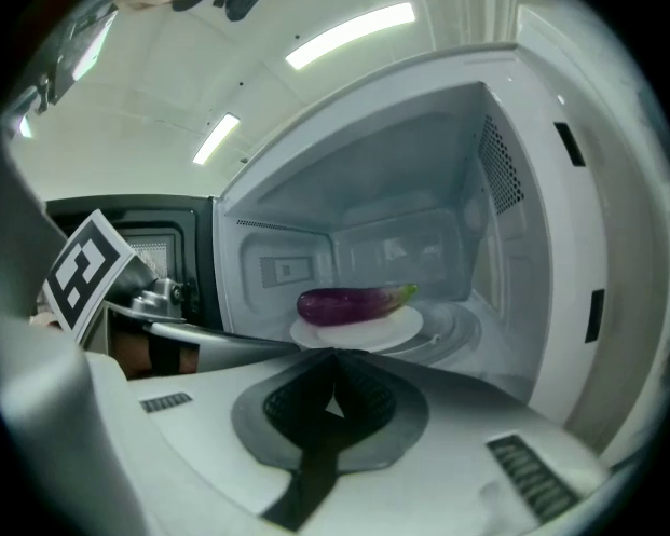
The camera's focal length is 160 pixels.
If I'm looking through this camera, how far away is the surface at (x=434, y=252)? (in mm) Answer: 282 mm
the depth at the surface at (x=420, y=357)? (in mm) Answer: 120 mm
How far are the surface at (x=331, y=264) and the purple eggplant near (x=350, y=306) from each other? (in mm) Answer: 221 mm
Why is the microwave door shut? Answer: It isn't shut; the door is open.
is the purple eggplant near (x=350, y=306) further away than 100 mm from cam Answer: yes
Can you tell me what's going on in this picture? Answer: A gripper is positioned in front of an open white microwave that has a purple eggplant on a white plate inside.
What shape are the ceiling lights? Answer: Long and rectangular
